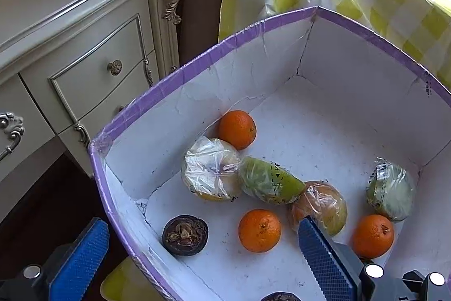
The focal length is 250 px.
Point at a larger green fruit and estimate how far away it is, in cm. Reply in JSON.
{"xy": [264, 180], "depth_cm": 20.1}
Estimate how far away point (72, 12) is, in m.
0.26
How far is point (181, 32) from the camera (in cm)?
53.7
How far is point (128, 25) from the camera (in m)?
0.41
